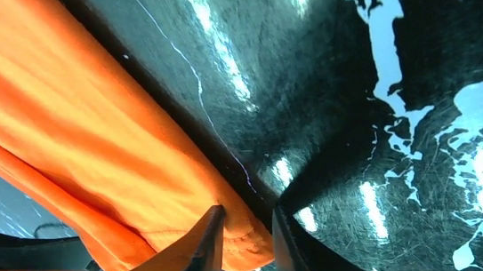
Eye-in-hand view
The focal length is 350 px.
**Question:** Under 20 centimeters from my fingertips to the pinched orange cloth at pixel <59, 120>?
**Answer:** Yes

